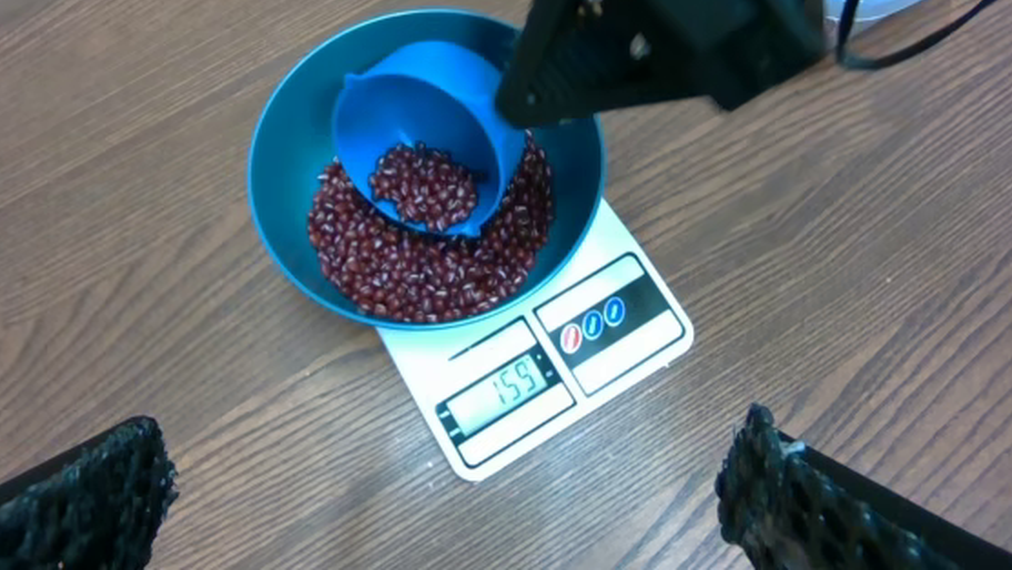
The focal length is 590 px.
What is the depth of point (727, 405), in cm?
32.5
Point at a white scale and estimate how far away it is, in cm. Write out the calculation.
Location: (510, 376)
Edges: (421, 410), (657, 274)
Apparent size = √((657 - 421)² + (410 - 274)²) = 272 px
Real size ≈ 15.1 cm
Depth = focal length × real size / apparent size = 590 × 15.1 / 272 = 32.8 cm
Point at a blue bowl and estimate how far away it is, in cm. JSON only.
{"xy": [292, 152], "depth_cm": 30.7}
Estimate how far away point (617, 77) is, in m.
0.193
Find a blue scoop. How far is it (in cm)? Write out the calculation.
Location: (421, 99)
Edges: (341, 93), (513, 172)
Apparent size = √((513 - 341)² + (172 - 93)²) = 189 px
Real size ≈ 8.5 cm
Depth = focal length × real size / apparent size = 590 × 8.5 / 189 = 26.5 cm
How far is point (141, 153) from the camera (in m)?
0.404
